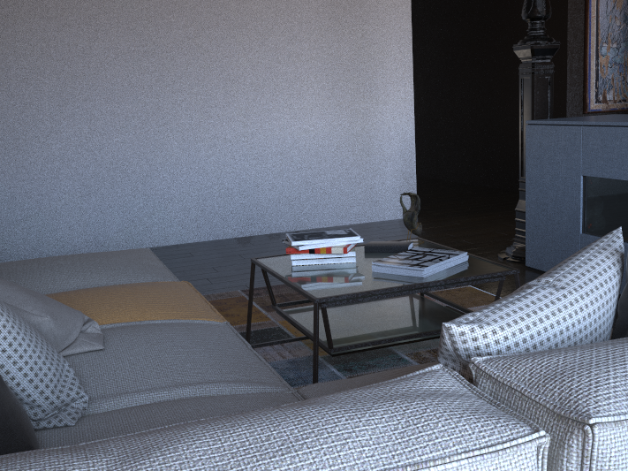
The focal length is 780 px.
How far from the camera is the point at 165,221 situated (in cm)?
590

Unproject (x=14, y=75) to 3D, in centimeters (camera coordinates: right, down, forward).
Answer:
(-203, -108, 542)

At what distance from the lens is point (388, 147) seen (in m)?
6.42

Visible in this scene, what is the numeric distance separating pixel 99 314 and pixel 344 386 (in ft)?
3.17

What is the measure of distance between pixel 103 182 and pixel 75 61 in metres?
0.85

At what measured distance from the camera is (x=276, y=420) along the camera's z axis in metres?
0.91

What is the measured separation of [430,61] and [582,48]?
2.52 meters

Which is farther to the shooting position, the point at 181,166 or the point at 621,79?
the point at 621,79

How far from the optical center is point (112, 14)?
5.57 m

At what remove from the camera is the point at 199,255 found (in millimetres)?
5452

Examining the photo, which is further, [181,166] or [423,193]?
[423,193]

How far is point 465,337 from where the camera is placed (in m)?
1.16

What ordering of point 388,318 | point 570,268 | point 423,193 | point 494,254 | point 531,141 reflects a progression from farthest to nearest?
point 423,193 > point 494,254 > point 531,141 > point 388,318 > point 570,268

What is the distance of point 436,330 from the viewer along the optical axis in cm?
269

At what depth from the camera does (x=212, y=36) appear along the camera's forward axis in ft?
19.1

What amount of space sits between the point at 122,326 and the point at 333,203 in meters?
4.15

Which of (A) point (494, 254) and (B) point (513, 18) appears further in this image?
(B) point (513, 18)

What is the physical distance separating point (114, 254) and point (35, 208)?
2273mm

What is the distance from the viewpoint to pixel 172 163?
5853 mm

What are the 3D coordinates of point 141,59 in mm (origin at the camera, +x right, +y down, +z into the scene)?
(-1227, -1250, 5677)

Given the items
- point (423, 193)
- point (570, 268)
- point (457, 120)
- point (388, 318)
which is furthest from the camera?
point (457, 120)

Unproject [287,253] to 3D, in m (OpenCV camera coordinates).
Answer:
(-0.10, 0.07, 2.98)

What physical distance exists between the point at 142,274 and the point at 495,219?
3748 mm
